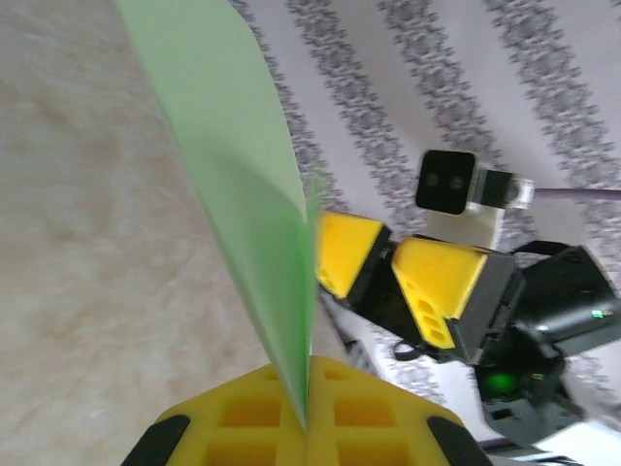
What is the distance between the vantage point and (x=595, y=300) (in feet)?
0.806

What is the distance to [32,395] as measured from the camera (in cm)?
26.7

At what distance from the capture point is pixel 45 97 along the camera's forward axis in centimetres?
37.2

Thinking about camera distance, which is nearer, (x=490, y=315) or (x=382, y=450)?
(x=382, y=450)

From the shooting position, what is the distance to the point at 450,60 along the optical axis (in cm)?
60.0

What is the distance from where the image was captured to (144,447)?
0.056m

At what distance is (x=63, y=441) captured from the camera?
27.2 cm

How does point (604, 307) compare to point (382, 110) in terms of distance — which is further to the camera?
point (382, 110)

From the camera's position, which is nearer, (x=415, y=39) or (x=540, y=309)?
(x=540, y=309)

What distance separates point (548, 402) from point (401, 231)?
0.425 m

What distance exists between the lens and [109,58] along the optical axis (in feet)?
1.560

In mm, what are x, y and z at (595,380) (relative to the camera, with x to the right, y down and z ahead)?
(465, 230, 603)

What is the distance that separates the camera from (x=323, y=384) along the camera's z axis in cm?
7.6

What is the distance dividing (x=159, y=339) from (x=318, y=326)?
33.5cm

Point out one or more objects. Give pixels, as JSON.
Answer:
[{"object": "paper", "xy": [238, 184]}]

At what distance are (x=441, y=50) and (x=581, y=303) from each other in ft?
1.610

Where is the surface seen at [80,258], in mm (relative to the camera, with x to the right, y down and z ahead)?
(-200, 20, 338)

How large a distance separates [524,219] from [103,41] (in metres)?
0.658
